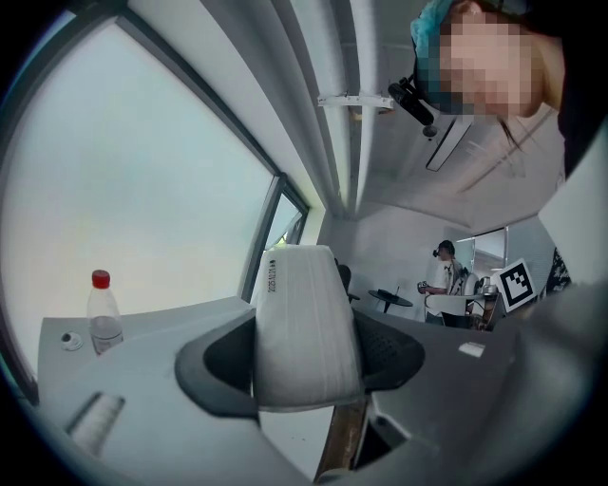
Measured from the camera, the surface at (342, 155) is 1.1m away.
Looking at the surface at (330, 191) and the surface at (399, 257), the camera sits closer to the surface at (330, 191).
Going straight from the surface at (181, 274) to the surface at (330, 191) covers 1.9m.
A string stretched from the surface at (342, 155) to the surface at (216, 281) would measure 1.4m.
